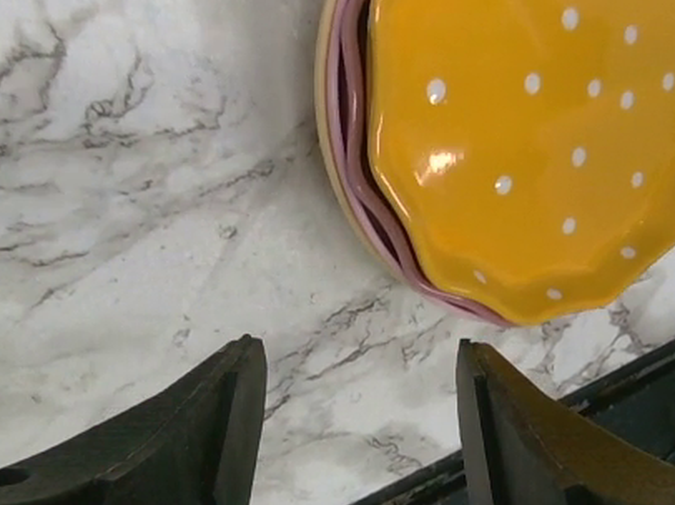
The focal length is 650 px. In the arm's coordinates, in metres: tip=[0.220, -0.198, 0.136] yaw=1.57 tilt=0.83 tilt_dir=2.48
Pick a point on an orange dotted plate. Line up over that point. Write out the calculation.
Orange dotted plate: at (559, 24)
Where the gripper would land: (191, 257)
Offset right in the picture ≈ 0.133 m
Offset up in the picture ≈ 0.086 m
Picture right, in the arm's axes = (cos(yaw), sin(yaw)) = (cos(1.57), sin(1.57)) = (0.001, 1.000)
Picture up, in the arm's axes = (-sin(yaw), cos(yaw)) = (-1.000, 0.001)
Move = offset right × picture right + offset up × picture up = 0.133 × (0.001, 1.000) + 0.086 × (-1.000, 0.001) = (-0.086, 0.133) m
Goal = tip + move = (0.220, -0.198) + (-0.086, 0.133) = (0.134, -0.065) m
Length of the move = √((-0.086)² + 0.133²) = 0.158 m
Already lined up (within 0.02 m)? 0.158 ≥ 0.02, so no
